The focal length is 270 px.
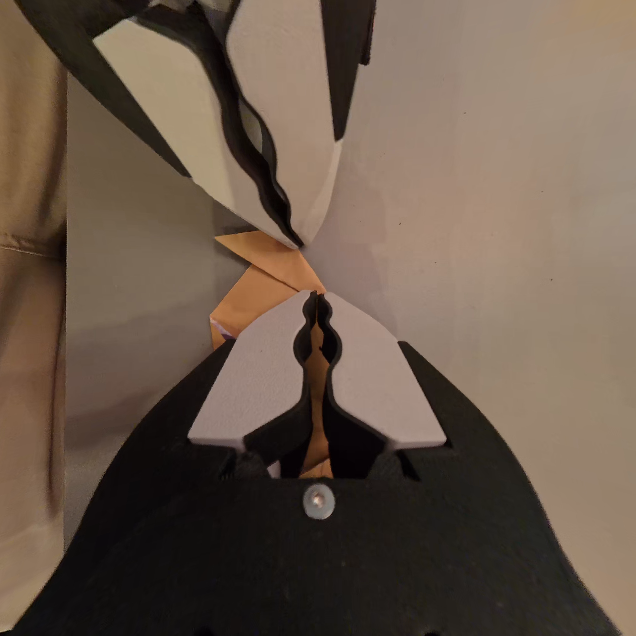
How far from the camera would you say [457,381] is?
6.09 inches

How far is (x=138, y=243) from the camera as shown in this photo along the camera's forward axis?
13.5 cm

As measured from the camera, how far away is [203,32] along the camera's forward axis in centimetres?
7.7

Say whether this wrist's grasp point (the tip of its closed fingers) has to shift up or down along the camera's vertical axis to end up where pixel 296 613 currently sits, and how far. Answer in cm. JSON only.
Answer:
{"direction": "down", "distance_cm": 5.2}

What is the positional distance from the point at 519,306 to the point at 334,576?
0.177m

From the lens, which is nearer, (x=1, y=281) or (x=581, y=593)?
(x=581, y=593)

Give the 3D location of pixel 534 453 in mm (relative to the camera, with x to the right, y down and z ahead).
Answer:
(129, 80, 159)

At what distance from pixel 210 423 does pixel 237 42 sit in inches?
3.94

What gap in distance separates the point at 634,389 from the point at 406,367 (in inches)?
7.67

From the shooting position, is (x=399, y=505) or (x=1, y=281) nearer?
(x=399, y=505)

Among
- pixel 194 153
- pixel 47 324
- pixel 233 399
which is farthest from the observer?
pixel 47 324

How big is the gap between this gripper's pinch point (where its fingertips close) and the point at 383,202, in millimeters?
68

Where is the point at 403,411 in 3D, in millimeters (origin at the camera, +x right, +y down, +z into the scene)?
(23, 25, 70)

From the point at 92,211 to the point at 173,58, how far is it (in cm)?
9.4

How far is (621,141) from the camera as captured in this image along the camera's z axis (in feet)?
0.577

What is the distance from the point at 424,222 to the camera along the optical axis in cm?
15.6

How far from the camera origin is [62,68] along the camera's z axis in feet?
0.498

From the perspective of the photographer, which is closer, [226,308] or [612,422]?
[226,308]

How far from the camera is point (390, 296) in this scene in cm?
15.2

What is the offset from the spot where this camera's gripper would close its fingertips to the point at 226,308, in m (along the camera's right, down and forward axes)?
(-0.048, 0.005, -0.004)

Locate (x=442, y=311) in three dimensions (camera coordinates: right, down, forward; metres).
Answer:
(0.073, -0.004, 0.155)

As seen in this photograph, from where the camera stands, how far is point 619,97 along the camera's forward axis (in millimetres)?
177

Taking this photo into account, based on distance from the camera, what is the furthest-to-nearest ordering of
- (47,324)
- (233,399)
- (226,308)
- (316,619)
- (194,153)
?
(47,324) > (226,308) > (194,153) > (233,399) > (316,619)

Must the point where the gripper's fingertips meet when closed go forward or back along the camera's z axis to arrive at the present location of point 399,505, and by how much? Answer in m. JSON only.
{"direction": "back", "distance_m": 0.094}

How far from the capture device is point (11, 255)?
14.9 centimetres

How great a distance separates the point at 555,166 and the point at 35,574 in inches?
15.63

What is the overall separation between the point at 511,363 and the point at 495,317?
0.029m
